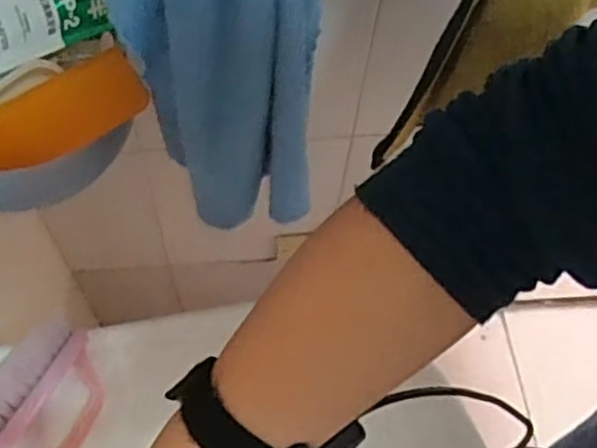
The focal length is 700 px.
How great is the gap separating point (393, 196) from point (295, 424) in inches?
4.34

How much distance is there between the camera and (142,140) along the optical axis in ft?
2.626

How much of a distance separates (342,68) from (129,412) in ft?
1.397

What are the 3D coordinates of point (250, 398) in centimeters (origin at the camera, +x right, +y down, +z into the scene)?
(-2.2, 7.6, 31.0)

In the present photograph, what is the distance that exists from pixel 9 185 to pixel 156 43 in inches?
7.34

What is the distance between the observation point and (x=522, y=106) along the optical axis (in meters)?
0.275

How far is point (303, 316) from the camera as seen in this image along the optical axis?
30.7 centimetres

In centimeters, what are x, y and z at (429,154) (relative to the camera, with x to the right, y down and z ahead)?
(5.1, -2.9, 28.7)

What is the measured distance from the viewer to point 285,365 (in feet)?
1.017

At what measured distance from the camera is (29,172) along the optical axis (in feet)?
1.684

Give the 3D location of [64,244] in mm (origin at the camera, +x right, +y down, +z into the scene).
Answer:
(-353, 31, 1017)

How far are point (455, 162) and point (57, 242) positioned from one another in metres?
0.841

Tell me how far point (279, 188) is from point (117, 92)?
153mm

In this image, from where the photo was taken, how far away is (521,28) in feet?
1.453

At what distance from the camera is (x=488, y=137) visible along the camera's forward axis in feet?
0.913

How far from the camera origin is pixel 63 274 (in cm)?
103.3

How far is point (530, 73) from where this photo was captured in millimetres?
277
